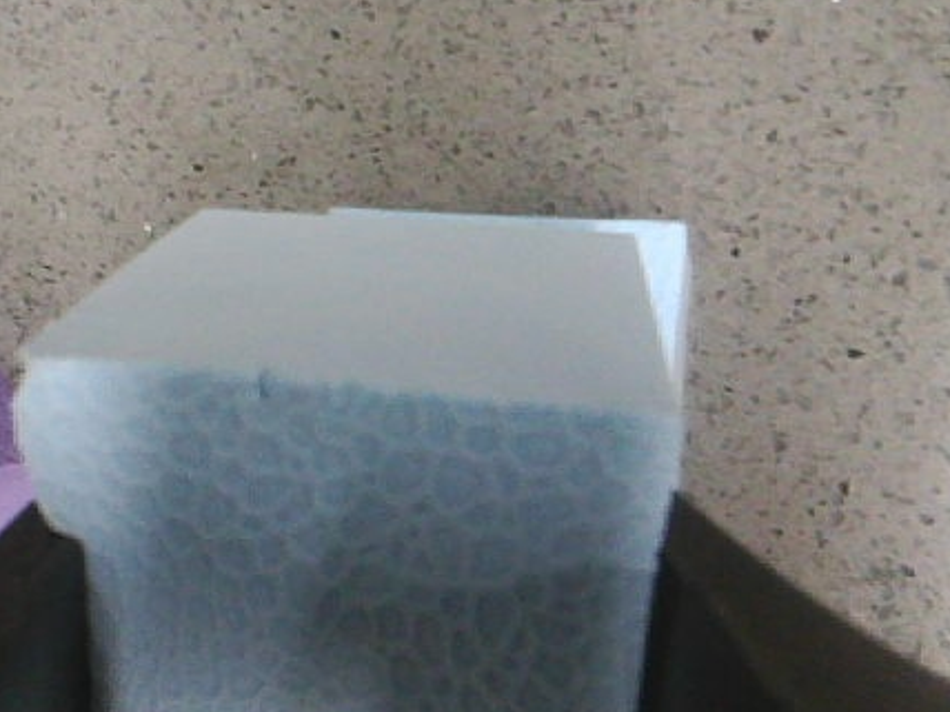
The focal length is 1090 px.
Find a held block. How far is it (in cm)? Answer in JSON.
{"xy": [362, 546], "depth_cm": 9.3}
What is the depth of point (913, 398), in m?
0.21
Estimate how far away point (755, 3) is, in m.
0.23
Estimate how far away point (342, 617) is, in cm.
9.5
